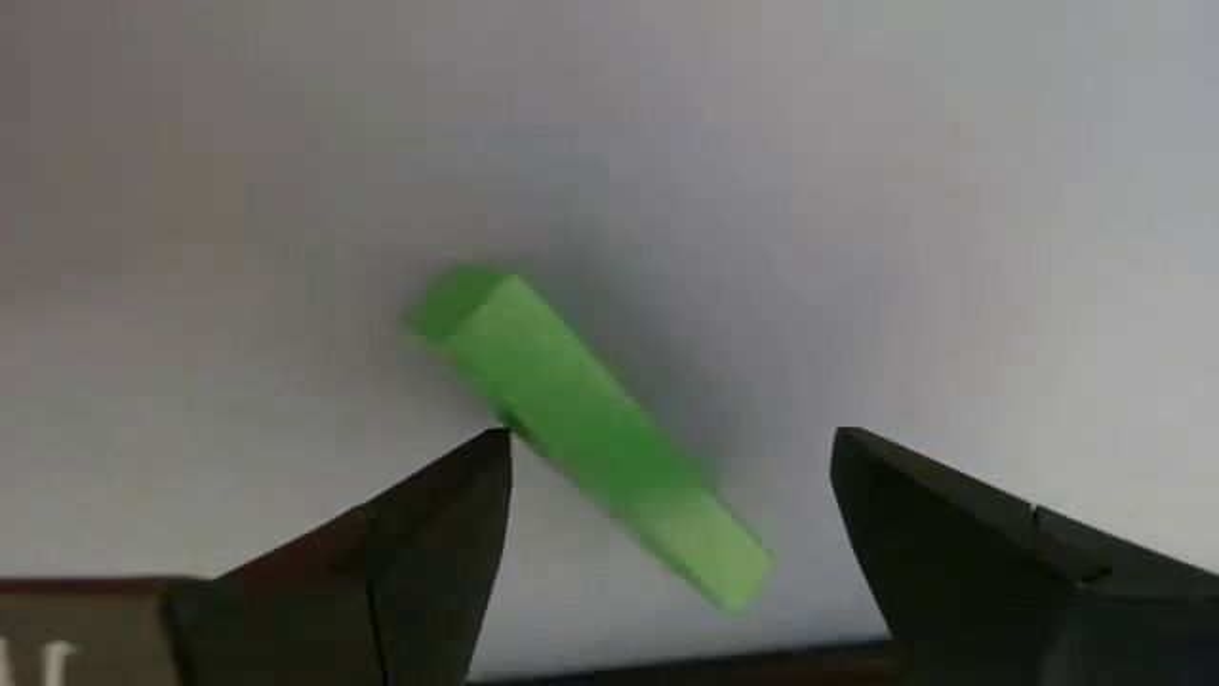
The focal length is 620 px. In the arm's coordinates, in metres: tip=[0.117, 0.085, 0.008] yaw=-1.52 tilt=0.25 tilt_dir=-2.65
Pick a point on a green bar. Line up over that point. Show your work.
Green bar: at (579, 437)
Where the gripper would land: (670, 450)
Gap right in the picture ≈ -0.016 m
Gap up in the picture ≈ 0.013 m
Picture right, in the arm's axes = (cos(yaw), sin(yaw)) = (cos(-1.52), sin(-1.52)) = (0.051, -0.999)
Picture up, in the arm's axes = (-sin(yaw), cos(yaw)) = (0.999, 0.051)
Move = gap right × picture right + gap up × picture up = -0.016 × (0.051, -0.999) + 0.013 × (0.999, 0.051) = (0.012, 0.017) m
New position = tip + move = (0.117, 0.085) + (0.012, 0.017) = (0.129, 0.102) m
Length of the move = √(0.012² + 0.017²) = 0.021 m
Lined up before the move (within 0.02 m)? 0.021 ≥ 0.02, so no
